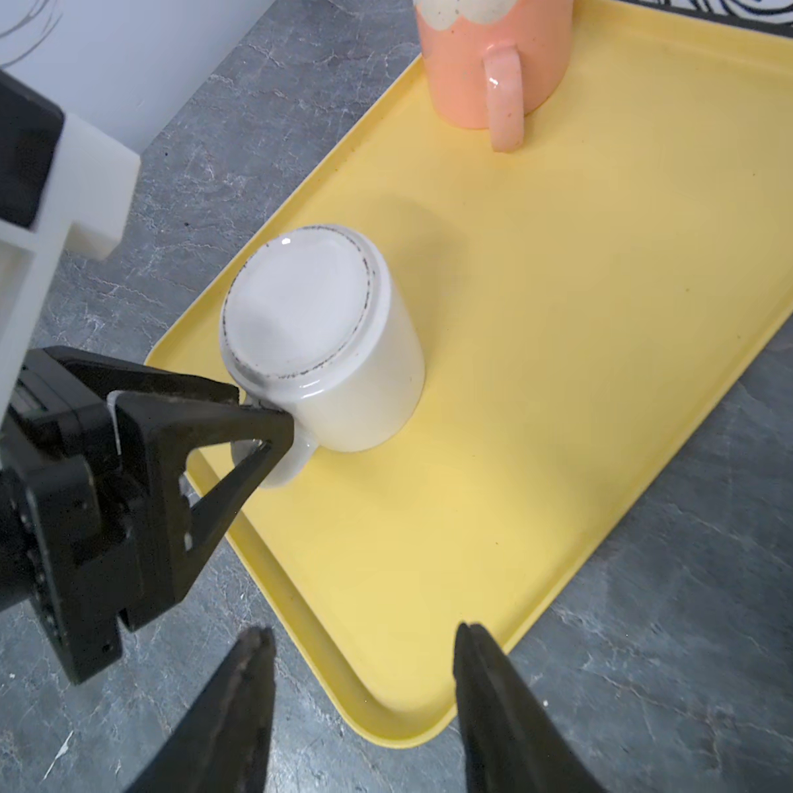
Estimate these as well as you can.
<question>Gust hitting the yellow tray at (x=604, y=265) on its centre-facing side: would it move right or left in the photo?
[A] left [B] right</question>
<answer>B</answer>
<question>Tapping the yellow tray at (x=604, y=265) on its left edge sends it which way, toward the centre or away from the centre of the image?
[A] away from the centre [B] toward the centre</question>
<answer>A</answer>
